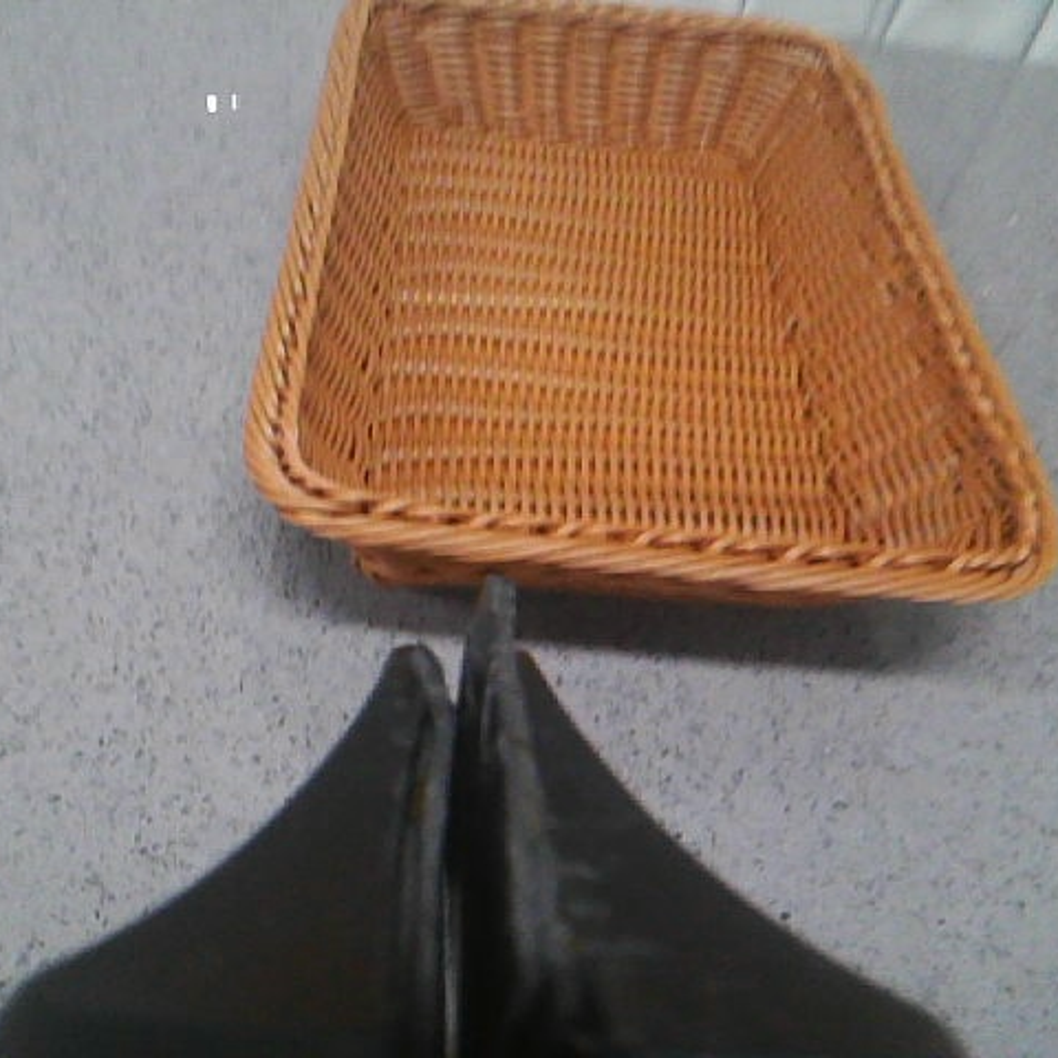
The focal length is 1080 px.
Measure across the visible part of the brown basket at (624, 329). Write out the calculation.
Physical size: about 24.2 cm
Edge pixels: (278, 282), (971, 319)
Apparent size = sqrt((971 - 278)^2 + (319 - 282)^2) = 694 px
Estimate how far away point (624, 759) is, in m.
0.329
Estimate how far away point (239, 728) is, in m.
0.322
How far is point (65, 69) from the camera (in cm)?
55.9
